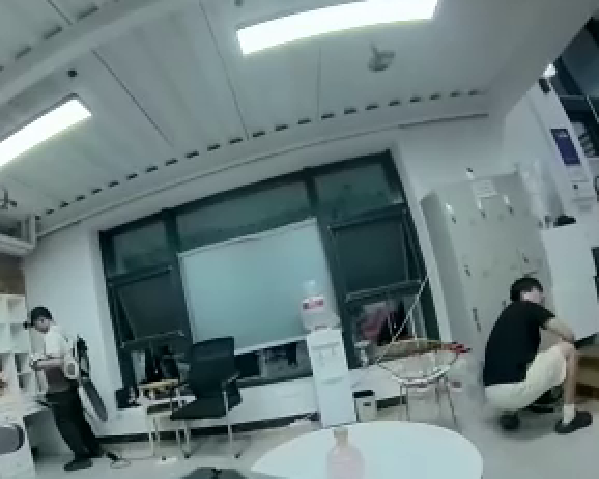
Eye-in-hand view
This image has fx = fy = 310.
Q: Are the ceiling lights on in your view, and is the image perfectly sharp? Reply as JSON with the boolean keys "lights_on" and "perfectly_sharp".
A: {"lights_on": true, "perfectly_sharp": false}
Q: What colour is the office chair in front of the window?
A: The office chair is black.
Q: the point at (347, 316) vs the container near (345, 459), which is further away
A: the point at (347, 316)
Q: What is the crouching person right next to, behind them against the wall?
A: The crouching person is next to a set of tall, light-coloured lockers.
